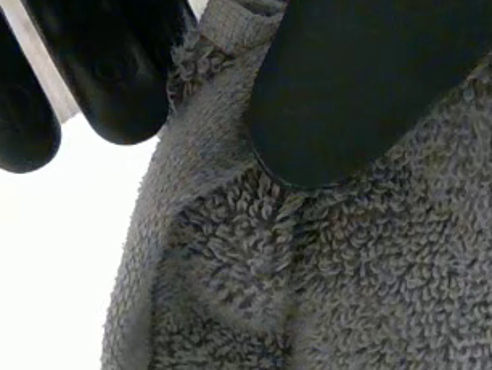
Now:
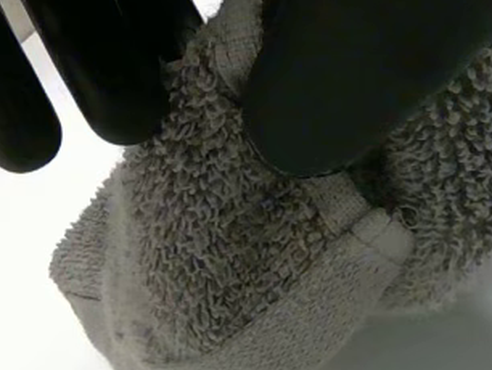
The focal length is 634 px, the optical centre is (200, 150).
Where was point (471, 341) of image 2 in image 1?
out of view
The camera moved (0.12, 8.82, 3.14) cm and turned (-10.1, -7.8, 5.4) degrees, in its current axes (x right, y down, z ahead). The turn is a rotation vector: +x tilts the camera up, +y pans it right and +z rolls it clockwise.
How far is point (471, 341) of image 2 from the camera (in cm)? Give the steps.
Match in image 1: out of view, so can't triangulate
Estimated depth ≈ 16.8 cm
